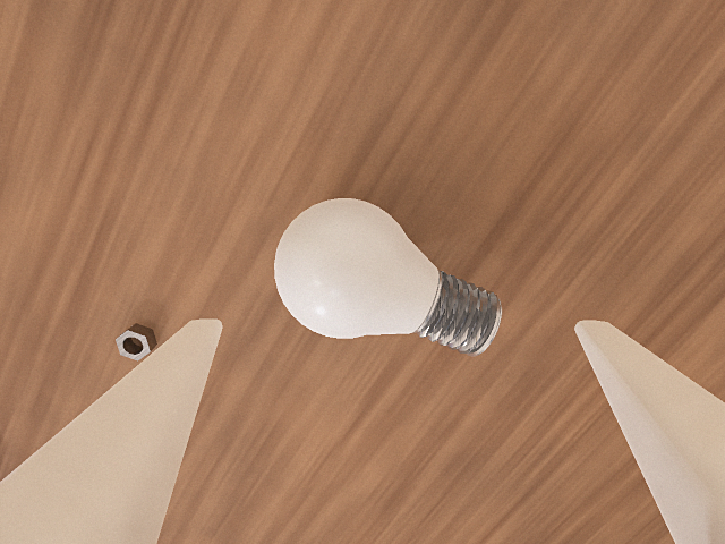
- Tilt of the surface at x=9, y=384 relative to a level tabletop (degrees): 0
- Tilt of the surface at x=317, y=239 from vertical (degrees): 46
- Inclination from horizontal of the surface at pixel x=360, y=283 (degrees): 16
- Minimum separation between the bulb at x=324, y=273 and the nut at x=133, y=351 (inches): 2.7
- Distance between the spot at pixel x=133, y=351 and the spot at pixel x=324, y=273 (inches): 4.3
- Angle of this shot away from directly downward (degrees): 19
